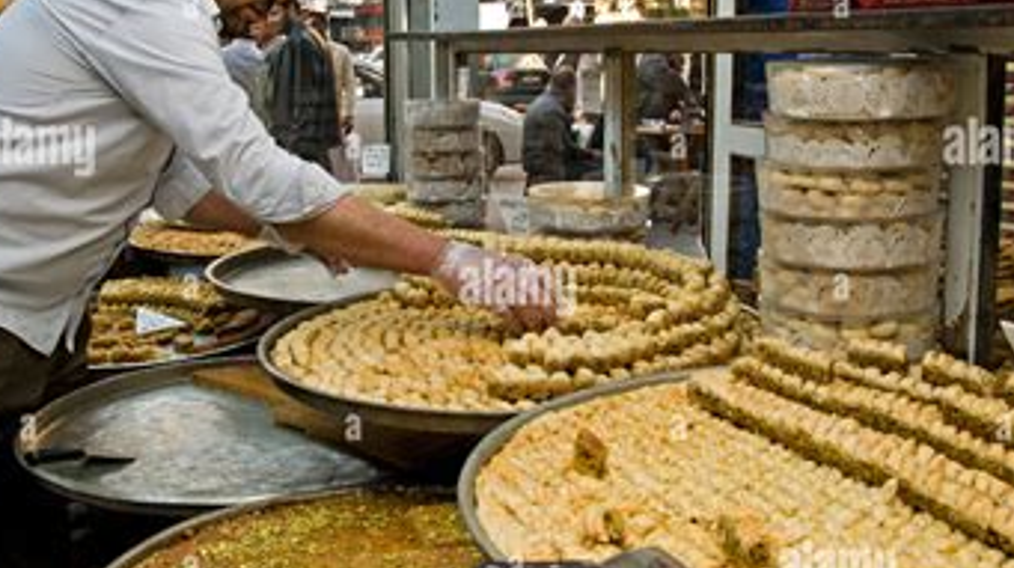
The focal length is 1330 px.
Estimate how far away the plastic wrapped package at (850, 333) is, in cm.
249.2
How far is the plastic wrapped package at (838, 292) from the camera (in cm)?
247.3
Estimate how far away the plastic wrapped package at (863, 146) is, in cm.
239.8
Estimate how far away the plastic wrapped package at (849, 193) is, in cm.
241.8
